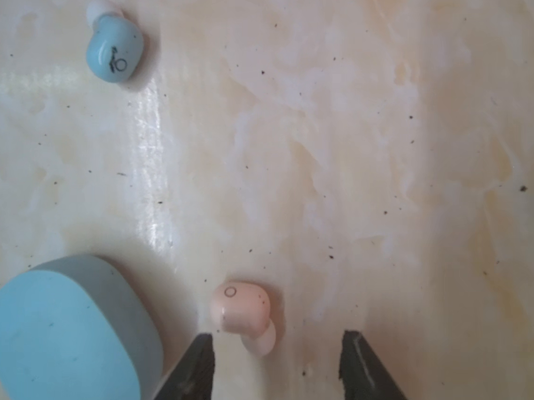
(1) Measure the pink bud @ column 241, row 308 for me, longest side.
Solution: 0.027m
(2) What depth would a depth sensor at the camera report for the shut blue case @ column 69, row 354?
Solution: 0.096m
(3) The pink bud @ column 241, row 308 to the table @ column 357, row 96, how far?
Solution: 0.083m
